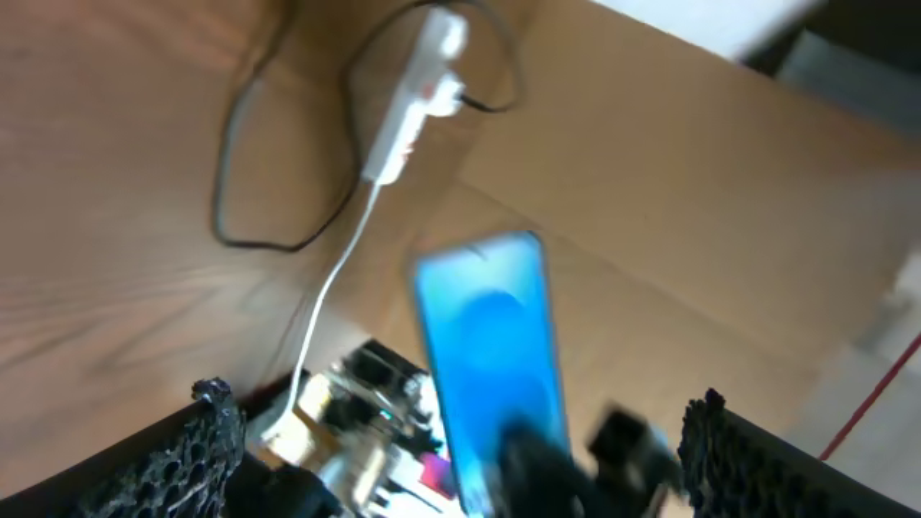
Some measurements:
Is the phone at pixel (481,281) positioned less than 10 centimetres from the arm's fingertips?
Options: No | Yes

No

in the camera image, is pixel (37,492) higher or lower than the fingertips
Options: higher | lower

lower

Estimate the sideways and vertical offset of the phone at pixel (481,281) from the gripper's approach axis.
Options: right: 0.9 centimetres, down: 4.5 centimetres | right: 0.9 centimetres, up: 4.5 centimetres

right: 0.9 centimetres, down: 4.5 centimetres

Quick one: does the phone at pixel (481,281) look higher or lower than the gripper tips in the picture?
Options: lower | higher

higher

